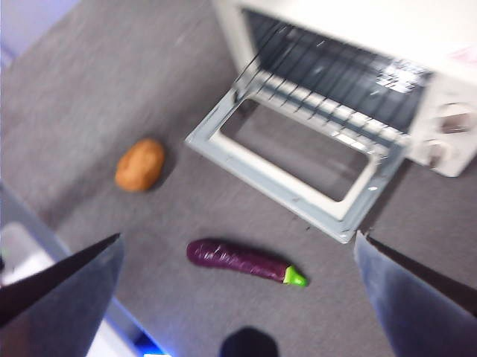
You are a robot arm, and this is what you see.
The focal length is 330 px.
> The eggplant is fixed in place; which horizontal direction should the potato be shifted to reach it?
Right.
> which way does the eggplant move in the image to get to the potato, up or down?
Up.
